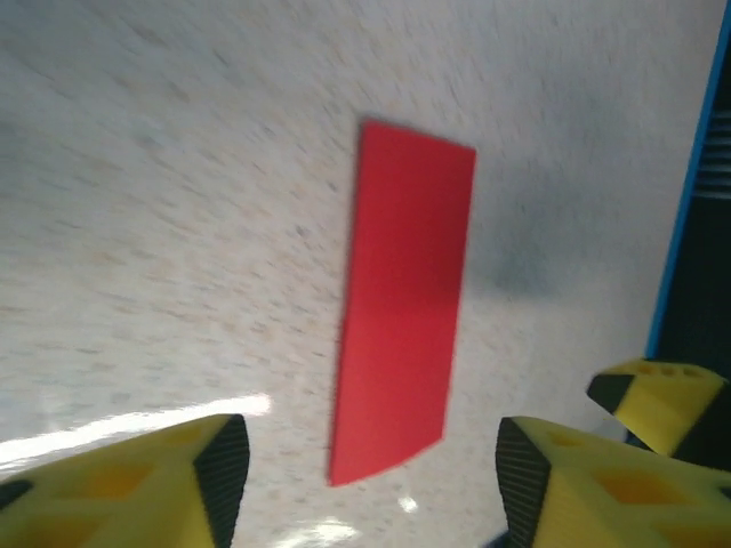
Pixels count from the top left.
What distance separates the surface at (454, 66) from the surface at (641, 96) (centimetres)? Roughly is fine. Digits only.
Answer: 29
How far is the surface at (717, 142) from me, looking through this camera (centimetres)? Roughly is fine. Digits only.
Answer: 57
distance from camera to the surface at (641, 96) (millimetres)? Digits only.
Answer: 428
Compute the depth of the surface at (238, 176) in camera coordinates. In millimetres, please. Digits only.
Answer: 177
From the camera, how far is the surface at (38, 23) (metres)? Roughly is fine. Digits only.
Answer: 0.13
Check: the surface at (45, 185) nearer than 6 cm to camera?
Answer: no
